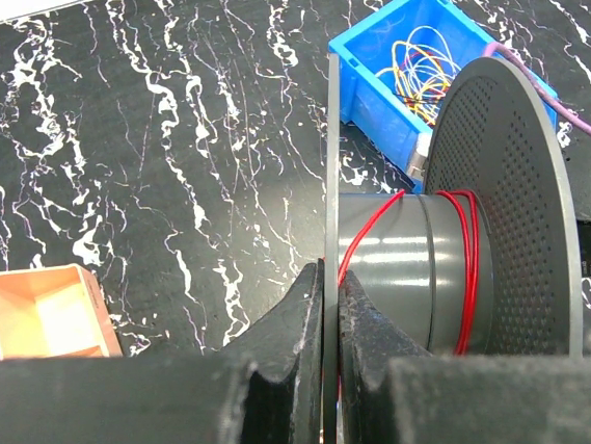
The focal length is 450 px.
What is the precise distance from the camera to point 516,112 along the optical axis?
140 millimetres

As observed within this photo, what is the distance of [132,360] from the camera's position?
1.39 inches

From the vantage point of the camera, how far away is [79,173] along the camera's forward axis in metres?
0.548

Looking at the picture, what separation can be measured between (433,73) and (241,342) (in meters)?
0.543

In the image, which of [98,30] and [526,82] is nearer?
[526,82]

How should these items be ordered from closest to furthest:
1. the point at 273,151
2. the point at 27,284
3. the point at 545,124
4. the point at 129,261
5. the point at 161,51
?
the point at 545,124 → the point at 27,284 → the point at 129,261 → the point at 273,151 → the point at 161,51

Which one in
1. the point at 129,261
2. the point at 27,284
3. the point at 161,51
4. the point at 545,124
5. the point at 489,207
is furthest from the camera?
the point at 161,51

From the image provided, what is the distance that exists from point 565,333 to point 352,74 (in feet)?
1.333

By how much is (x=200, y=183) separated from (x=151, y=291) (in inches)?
5.31

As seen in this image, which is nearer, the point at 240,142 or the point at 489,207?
the point at 489,207

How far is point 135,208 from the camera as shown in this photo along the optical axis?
1.746 feet

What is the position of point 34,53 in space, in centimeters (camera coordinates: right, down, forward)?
(-33.4, -21.7, 60.7)

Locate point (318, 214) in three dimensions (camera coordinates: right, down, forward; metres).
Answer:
(0.028, -0.009, 0.528)

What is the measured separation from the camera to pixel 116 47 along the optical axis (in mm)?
610

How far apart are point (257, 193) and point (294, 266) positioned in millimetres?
99

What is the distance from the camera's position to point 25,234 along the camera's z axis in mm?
523

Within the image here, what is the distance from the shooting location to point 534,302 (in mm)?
127

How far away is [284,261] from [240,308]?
69 mm

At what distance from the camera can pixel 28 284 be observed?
448 mm

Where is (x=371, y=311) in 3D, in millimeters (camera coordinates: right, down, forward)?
(17, 20, 100)

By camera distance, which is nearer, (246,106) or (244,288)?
(244,288)

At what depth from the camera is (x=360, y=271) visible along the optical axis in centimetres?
16.1

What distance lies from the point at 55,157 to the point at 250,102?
0.240m
